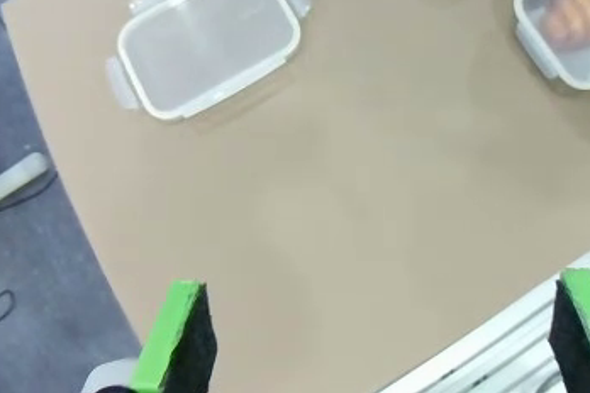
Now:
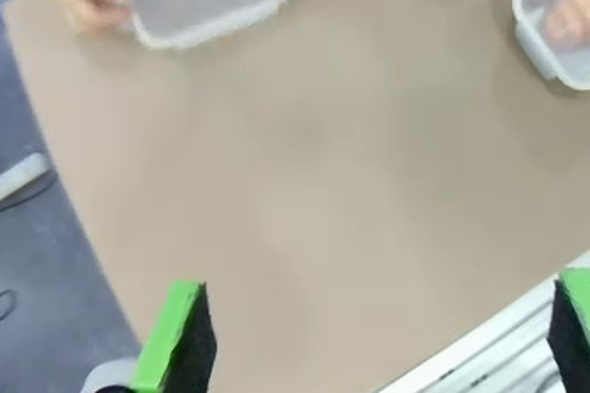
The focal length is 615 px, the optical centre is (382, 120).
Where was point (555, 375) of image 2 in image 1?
[556, 375]
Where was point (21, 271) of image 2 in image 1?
[21, 271]
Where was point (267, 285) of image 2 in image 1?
[267, 286]
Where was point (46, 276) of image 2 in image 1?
[46, 276]
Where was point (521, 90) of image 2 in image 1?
[522, 90]
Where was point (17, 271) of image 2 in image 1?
[17, 271]
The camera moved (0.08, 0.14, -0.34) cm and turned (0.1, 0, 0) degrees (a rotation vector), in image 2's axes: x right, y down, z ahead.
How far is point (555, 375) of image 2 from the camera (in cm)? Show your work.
Same point in image 1: (556, 375)
Lens distortion: too large to triangulate
Depth: about 70.2 cm
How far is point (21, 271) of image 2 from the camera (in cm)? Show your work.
Same point in image 1: (21, 271)
Lens distortion: too large to triangulate
Depth: about 143.0 cm
